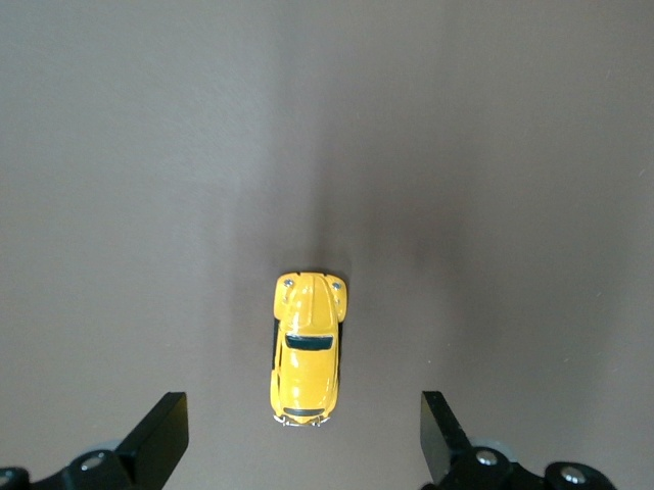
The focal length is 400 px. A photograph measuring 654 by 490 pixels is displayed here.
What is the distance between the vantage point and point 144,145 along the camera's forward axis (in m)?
0.244

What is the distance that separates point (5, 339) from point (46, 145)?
0.131 metres

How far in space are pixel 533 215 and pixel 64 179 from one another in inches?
12.16

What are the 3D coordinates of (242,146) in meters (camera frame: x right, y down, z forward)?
(-0.055, -0.065, 0.249)

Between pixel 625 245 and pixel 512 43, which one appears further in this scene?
pixel 625 245

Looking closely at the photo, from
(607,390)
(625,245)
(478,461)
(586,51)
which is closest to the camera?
(478,461)

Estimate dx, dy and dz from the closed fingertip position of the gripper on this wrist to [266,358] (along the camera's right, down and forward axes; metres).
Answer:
(-0.035, 0.015, 0.113)

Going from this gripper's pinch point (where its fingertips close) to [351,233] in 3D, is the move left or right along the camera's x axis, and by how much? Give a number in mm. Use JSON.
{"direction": "right", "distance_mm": 24}

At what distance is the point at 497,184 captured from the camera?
26.8 centimetres

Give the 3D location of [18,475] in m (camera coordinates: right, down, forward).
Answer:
(-0.078, 0.056, 0.098)

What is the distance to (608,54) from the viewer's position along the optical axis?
25.9cm

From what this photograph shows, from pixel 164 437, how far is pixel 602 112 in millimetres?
315

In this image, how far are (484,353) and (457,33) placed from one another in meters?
0.221

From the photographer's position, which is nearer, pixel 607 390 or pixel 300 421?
pixel 300 421

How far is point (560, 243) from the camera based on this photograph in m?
0.280

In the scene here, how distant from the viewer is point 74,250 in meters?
0.252

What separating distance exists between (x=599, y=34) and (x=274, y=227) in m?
0.246

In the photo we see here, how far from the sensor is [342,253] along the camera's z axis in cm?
26.8

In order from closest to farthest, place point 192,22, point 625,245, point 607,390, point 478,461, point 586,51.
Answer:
1. point 478,461
2. point 192,22
3. point 586,51
4. point 625,245
5. point 607,390

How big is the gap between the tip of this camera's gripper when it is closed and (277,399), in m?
0.105

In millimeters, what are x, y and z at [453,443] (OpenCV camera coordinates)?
(36, 56, 114)

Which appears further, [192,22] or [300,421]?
[300,421]

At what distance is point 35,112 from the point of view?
23.5cm

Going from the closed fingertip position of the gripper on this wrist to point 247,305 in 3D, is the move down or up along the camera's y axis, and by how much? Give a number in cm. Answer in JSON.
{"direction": "up", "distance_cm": 2.4}

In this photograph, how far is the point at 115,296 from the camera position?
26.0 centimetres

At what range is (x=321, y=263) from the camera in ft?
0.880

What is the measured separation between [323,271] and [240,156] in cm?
9.2
